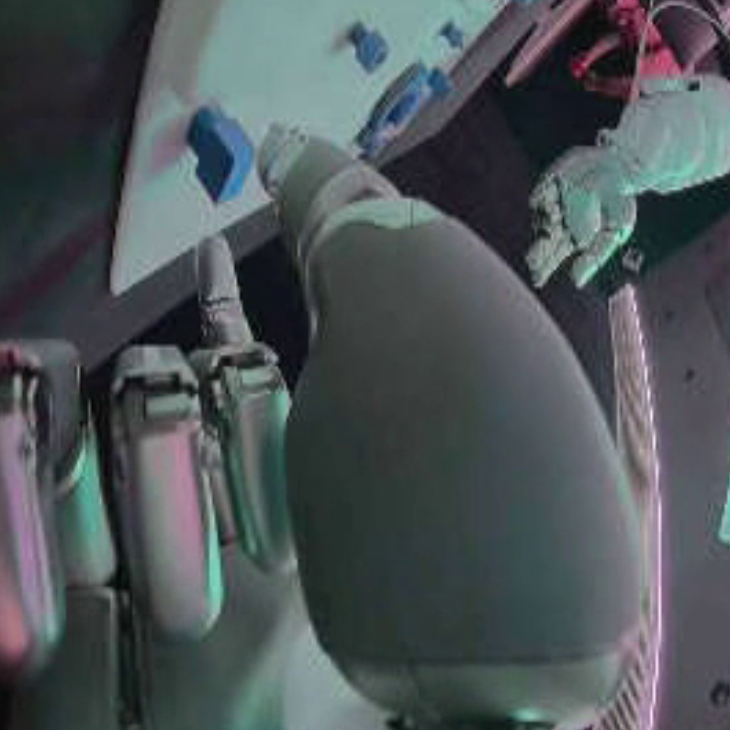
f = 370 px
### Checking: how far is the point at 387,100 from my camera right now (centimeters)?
Depth: 25.5 cm.

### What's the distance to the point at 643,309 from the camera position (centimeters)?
The camera is 211.3 cm from the point at 643,309.

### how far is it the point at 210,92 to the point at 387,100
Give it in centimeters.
It's about 20.3 cm.

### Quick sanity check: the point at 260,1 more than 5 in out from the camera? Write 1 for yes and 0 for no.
0

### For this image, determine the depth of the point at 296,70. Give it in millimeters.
Around 117 mm.

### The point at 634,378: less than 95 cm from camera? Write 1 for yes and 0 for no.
0

